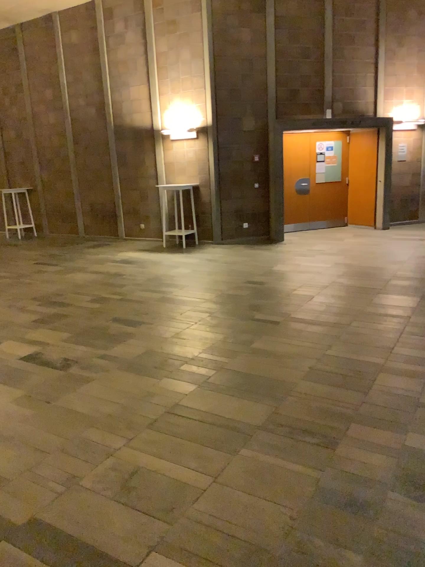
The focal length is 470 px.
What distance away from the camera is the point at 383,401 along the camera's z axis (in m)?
2.97

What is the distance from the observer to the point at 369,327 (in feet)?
13.8

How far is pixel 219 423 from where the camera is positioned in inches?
110

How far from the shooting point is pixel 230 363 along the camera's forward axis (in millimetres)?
3643

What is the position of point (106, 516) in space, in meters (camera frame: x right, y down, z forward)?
(-0.47, 1.06, 2.09)

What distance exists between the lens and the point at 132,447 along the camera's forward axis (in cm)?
259

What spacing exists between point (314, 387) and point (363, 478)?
0.97 meters

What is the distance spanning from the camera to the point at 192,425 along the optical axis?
279 cm

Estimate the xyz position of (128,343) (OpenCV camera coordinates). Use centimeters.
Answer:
(-73, 58, 414)

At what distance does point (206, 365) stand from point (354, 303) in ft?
6.64

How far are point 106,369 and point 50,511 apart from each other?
1516 millimetres

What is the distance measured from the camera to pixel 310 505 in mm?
2100

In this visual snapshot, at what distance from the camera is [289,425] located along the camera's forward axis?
2746 millimetres

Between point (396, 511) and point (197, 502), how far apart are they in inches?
34.5

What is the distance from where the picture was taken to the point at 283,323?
176 inches

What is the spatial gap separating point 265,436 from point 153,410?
0.76m

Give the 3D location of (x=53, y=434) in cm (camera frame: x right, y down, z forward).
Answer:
(-93, 92, 276)

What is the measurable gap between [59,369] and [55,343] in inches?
25.2
